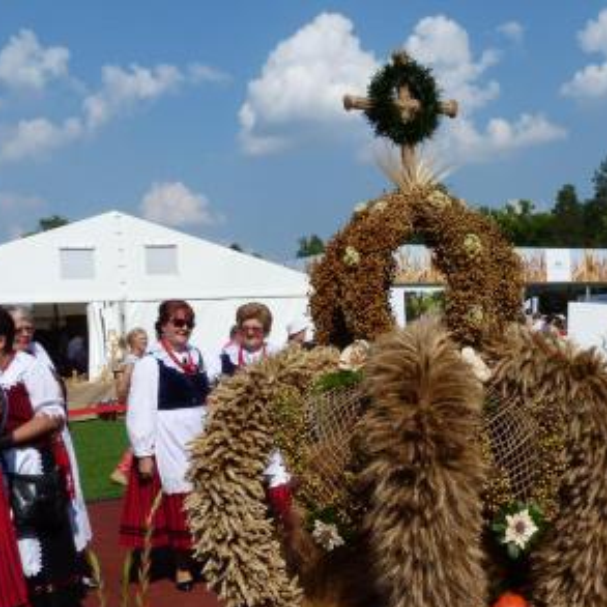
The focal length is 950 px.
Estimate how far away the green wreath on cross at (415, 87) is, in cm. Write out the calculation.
Edge pixels: (405, 52), (405, 145)
Real size ~ 33.8 cm
Apparent size = 145 - 52 = 93 px
Depth = focal length * real size / apparent size = 950 * 33.8 / 93 = 345.3 cm
